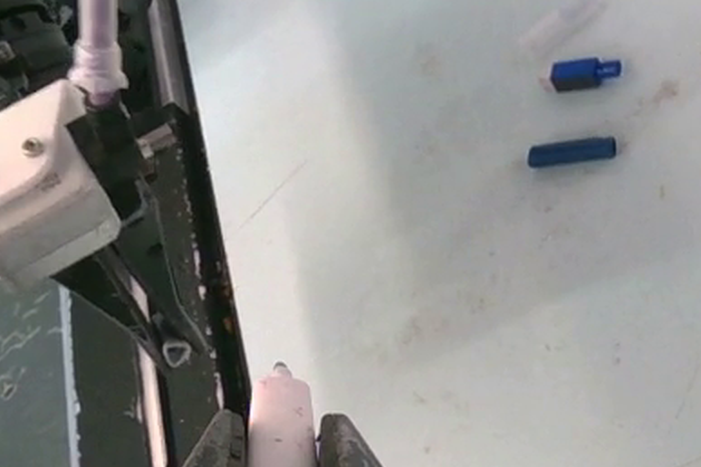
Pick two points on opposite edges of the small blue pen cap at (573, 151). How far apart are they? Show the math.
Actual size ≈ 4.3 cm
Edges: (527, 157), (617, 146)
Apparent size = √((617 − 527)² + (157 − 146)²) = 91 px
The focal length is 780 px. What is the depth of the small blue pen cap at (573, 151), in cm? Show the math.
Depth = focal length × actual size ÷ apparent size = 780 × 4.3 ÷ 91 = 36.9 cm
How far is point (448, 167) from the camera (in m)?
0.440
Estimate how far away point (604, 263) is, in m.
0.372
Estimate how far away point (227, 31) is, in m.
0.595
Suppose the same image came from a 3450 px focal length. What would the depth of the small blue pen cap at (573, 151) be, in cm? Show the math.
Depth = focal length × actual size ÷ apparent size = 3450 × 4.3 ÷ 91 = 163.0 cm
